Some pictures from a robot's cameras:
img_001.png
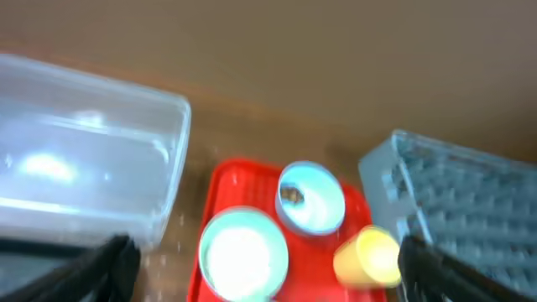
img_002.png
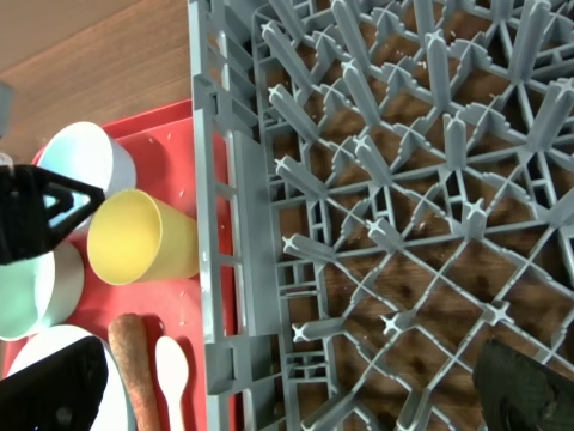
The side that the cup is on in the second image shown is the left.
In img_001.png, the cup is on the right.
